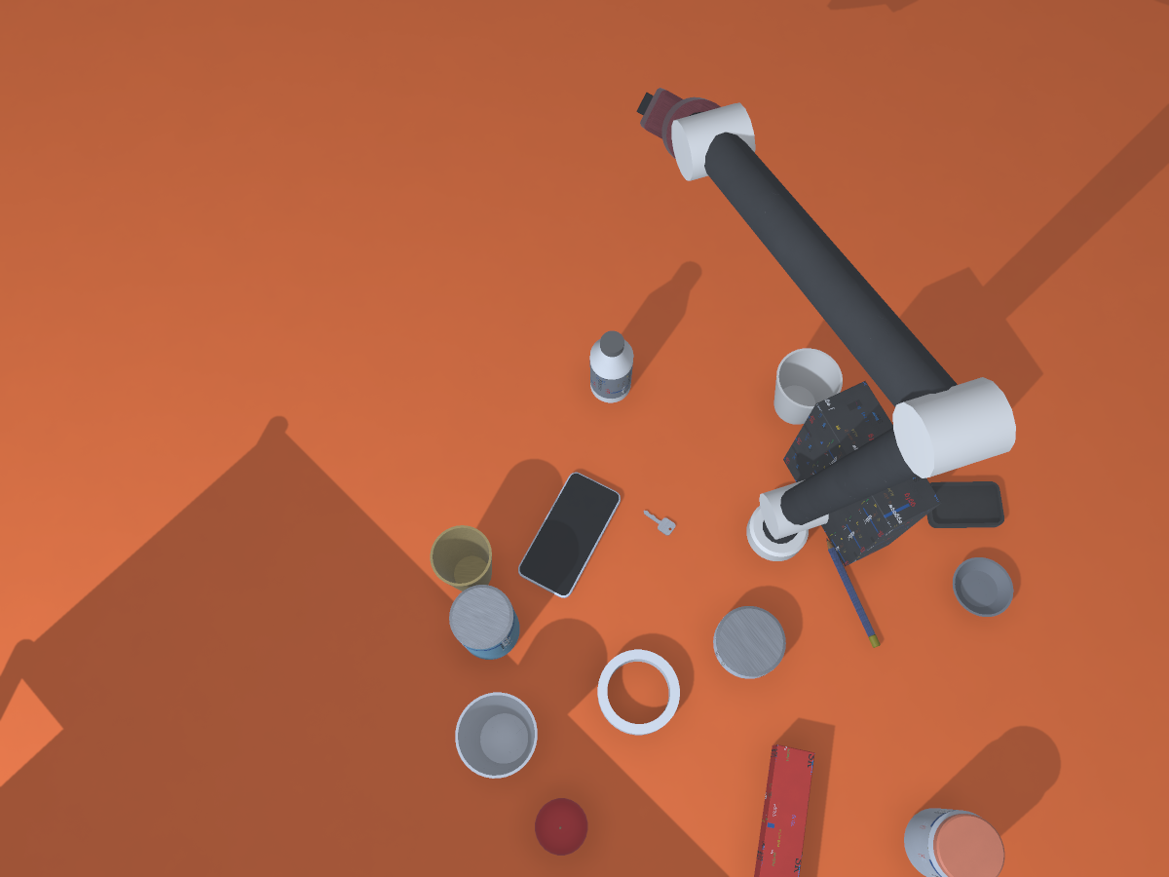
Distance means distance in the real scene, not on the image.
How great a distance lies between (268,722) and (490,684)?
273 mm

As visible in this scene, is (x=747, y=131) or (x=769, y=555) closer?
(x=747, y=131)

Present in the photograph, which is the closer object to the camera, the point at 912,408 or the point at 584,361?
the point at 912,408

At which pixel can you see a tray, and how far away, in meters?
(966,505), 1.247 meters

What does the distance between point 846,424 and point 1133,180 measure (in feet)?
2.355

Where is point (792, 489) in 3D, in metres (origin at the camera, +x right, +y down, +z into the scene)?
(0.230, 0.057, 1.061)

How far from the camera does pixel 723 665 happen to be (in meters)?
1.170

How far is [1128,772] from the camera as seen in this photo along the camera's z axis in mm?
1139

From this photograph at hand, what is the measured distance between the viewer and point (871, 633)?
46.72 inches

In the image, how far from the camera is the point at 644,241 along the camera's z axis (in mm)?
1388

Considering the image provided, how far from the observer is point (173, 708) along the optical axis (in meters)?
1.174

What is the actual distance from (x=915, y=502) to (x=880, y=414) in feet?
0.348

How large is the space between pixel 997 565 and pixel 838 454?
297mm

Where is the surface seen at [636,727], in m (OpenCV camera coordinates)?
(0.062, 0.343, 1.138)

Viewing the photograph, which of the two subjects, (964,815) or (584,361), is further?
(584,361)

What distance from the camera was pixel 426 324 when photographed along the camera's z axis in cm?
134.6

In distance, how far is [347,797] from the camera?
113.8cm

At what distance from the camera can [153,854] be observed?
1119mm

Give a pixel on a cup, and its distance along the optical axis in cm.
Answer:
(496, 735), 115.6 cm
